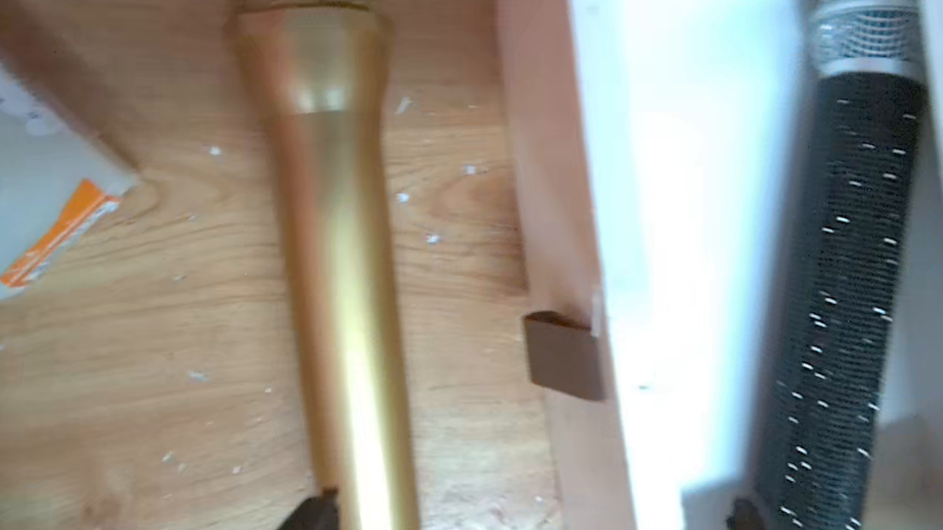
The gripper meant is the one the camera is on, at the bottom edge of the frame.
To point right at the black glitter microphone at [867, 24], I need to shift 12.9 cm to the right and 4.6 cm up.
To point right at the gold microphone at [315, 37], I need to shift 5.9 cm to the left and 5.3 cm up.
